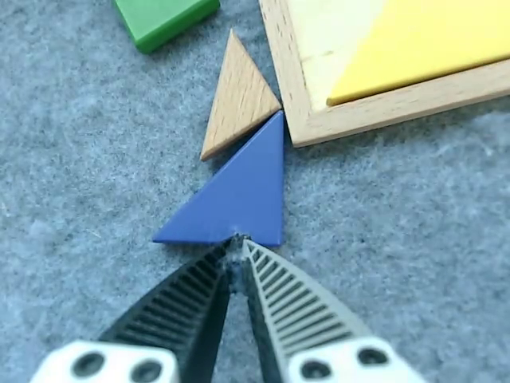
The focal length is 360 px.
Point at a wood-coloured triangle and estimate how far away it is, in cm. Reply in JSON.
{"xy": [240, 96], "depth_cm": 12.5}
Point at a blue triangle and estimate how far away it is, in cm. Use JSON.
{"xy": [240, 192], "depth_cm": 12.2}
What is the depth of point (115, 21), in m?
0.14
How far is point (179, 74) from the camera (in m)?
0.14
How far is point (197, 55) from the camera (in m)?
0.14
